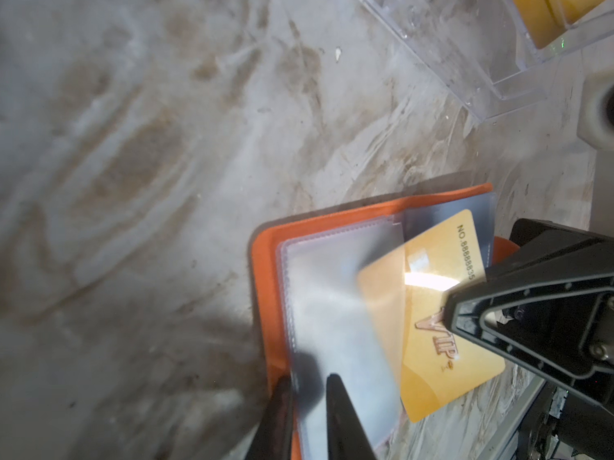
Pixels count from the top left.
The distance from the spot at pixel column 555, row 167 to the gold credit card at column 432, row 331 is 25.7cm.
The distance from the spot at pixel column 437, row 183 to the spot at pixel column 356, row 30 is 8.0cm.
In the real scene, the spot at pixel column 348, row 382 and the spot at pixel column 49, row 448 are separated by 8.6cm, point to point.
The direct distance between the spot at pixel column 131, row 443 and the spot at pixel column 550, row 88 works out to 33.8cm.
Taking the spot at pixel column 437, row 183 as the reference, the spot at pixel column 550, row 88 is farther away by 8.8cm.
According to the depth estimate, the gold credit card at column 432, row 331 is 12.1cm from the camera.
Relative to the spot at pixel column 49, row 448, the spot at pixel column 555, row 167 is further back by 20.6cm.
